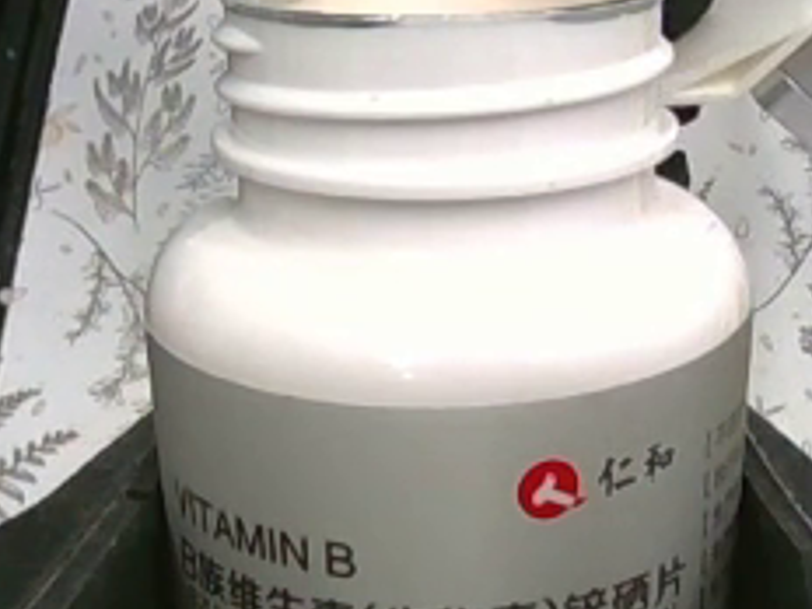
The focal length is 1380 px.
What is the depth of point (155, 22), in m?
0.504
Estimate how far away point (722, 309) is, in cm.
10.4
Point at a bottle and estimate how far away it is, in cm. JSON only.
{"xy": [449, 351], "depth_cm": 9.4}
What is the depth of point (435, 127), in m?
0.095
